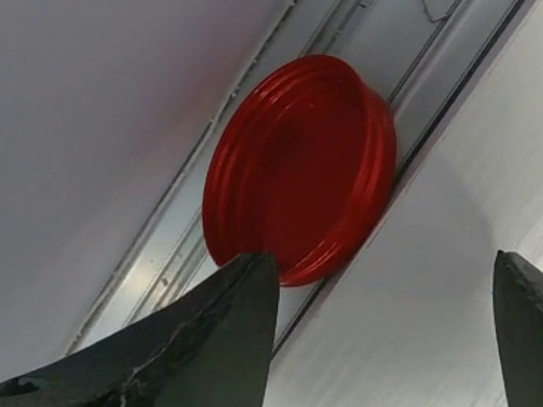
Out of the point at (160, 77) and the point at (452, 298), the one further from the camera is the point at (160, 77).
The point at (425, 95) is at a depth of 15.8 cm.
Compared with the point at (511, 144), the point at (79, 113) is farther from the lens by 5.3 cm.
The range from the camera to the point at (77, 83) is 20.2 cm.
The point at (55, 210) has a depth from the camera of 20.7 cm.
